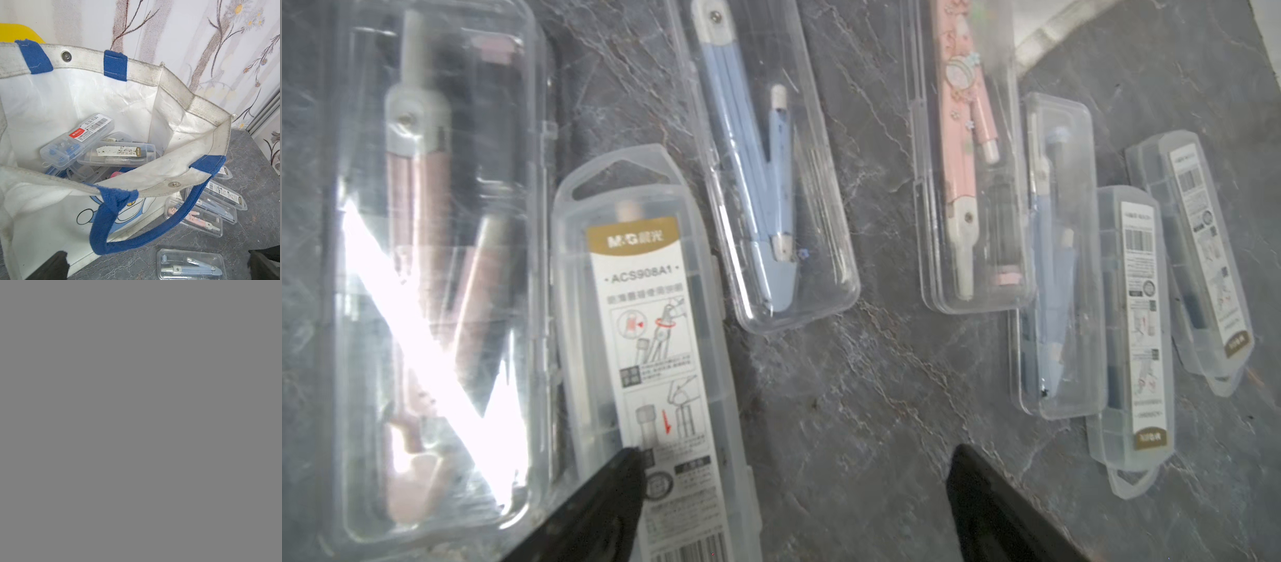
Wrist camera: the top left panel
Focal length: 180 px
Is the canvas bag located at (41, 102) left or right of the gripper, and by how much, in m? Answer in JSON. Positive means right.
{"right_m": -0.151}
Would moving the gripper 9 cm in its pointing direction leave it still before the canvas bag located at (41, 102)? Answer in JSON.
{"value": true}
